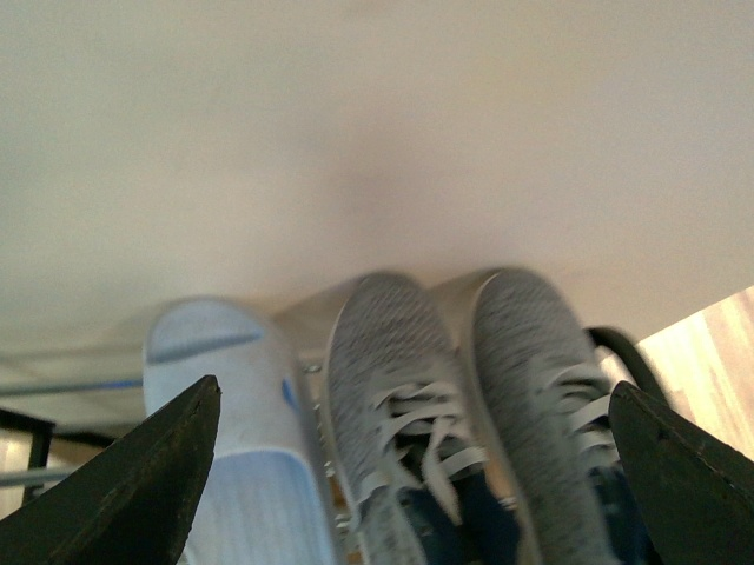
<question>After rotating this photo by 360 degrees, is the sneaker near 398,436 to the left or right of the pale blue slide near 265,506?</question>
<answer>right</answer>
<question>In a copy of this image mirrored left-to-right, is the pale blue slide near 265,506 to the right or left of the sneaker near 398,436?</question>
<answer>right</answer>
